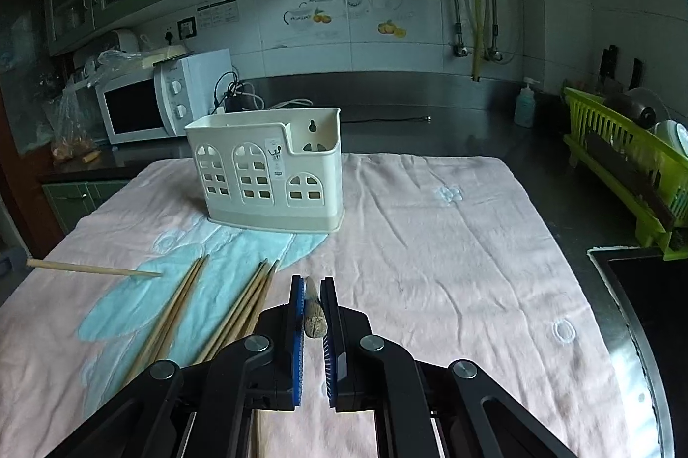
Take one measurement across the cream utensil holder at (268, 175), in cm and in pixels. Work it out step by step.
Physical span ~ 15.7 cm
Opposite edges: (262, 110), (269, 231)
Span in pixels = sqrt((269 - 262)**2 + (231 - 110)**2) = 121 px
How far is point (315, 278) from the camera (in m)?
0.313
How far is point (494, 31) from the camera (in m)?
0.756
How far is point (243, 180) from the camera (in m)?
0.367
